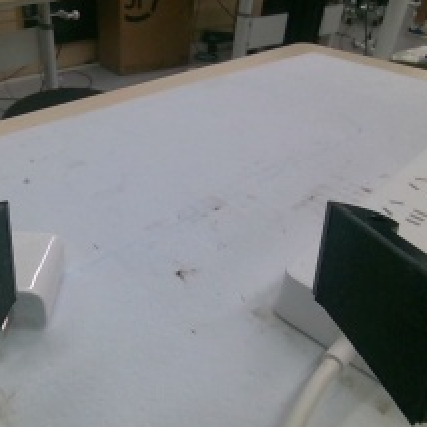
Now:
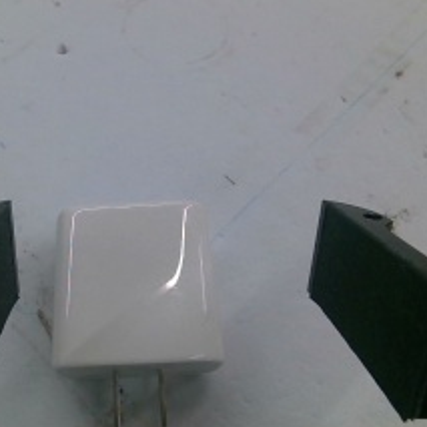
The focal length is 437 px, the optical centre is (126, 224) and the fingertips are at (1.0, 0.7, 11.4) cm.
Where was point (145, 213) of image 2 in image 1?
[31, 239]
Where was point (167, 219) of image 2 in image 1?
[41, 242]
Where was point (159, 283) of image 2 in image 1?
[28, 275]
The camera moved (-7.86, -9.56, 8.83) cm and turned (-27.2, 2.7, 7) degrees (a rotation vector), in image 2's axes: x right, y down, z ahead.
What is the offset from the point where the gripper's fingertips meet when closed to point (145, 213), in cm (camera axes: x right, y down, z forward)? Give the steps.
In image 1: (31, 239)
Lens distortion: small
With the camera's turn undone = (31, 239) rotated by (27.2, -2.7, -7) degrees = (-13, 32)
Parallax in y = 32 − 213 = -181 px
Pixels from centre = 32 − 224 = -192 px
Depth = (focal length × move down − pixels from centre × move ahead) / parallax = (437 × (-9.56) − (-192) × 8.83) / (-181) = (-4177.72 − (-1695.36)) / (-181) = -2482.36 / (-181) = 13.7 cm
Right of the camera = (x − centre x) × depth / focal length = (145 − 126) × 13.7 / 437 = 0.6 cm
Down from the camera = (y − centre y) × depth / focal length = (213 − 224) × 13.7 / 437 = -0.3 cm
Offset = (right, down, depth) − fingertips = (0.6, -0.3, 13.7) − (1.0, 0.7, 11.4) = (-0.4, -1.0, 2.3) cm
Would the fingertips close on that exact spot? no
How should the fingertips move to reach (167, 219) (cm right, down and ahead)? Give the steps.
In image 1: (41, 242)
Lens distortion: small
With the camera's turn undone = (41, 242) rotated by (27.2, -2.7, -7) degrees = (-1, 35)
Parallax in y = 35 − 219 = -184 px
Pixels from centre = 35 − 224 = -189 px
Depth = (focal length × move down − pixels from centre × move ahead) / parallax = (437 × (-9.56) − (-189) × 8.83) / (-184) = (-4177.72 − (-1668.87)) / (-184) = -2508.85 / (-184) = 13.6 cm
Right of the camera = (x − centre x) × depth / focal length = (167 − 126) × 13.6 / 437 = 1.3 cm
Down from the camera = (y − centre y) × depth / focal length = (219 − 224) × 13.6 / 437 = -0.2 cm
Offset = (right, down, depth) − fingertips = (1.3, -0.2, 13.6) − (1.0, 0.7, 11.4) = (0.3, -0.9, 2.2) cm
Would the fingertips close on that exact spot? no
